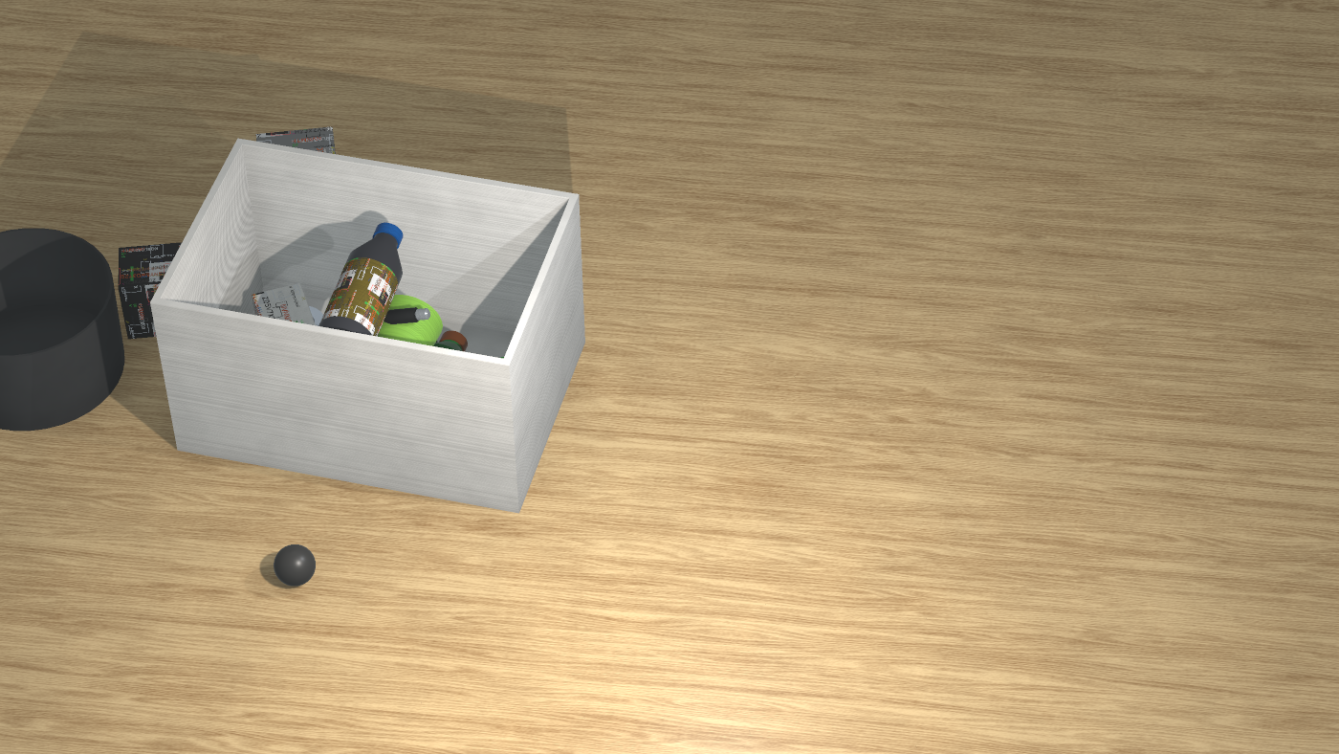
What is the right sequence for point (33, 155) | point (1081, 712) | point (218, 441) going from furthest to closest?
point (33, 155)
point (218, 441)
point (1081, 712)

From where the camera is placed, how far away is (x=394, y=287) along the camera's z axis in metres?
3.19

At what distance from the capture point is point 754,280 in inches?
135.38

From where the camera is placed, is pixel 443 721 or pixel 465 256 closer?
pixel 443 721

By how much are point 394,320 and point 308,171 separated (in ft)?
0.69

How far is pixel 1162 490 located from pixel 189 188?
118.0 cm

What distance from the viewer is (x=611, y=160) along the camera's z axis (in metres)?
3.58

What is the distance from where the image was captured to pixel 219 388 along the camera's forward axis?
317.7 cm

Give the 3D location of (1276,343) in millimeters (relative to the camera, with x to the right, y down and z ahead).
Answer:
(666, -36, 3359)

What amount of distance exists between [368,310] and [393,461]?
165mm

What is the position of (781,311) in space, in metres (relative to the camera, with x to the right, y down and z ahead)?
(0.125, -0.073, 3.404)

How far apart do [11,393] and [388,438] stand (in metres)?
0.42

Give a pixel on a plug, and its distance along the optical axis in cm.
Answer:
(406, 315), 318.4 cm

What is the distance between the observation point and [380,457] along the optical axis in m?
3.19

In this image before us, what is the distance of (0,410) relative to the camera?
128.65 inches

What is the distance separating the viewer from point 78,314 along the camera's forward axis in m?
3.41

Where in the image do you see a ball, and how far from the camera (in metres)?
(295,565), 3.101 metres

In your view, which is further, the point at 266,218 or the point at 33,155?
the point at 33,155

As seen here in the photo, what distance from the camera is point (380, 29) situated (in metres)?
3.76
